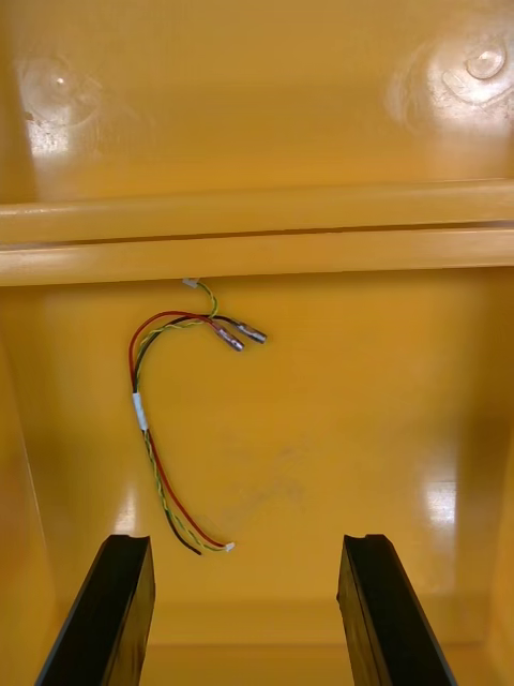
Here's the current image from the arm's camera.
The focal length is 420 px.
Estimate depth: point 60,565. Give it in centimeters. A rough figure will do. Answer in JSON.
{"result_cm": 29}

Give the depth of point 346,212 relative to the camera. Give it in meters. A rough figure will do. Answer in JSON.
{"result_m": 0.16}

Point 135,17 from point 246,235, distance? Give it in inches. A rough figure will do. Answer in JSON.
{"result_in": 5}

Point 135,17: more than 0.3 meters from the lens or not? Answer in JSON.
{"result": false}

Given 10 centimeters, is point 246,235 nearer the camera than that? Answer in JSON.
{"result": false}

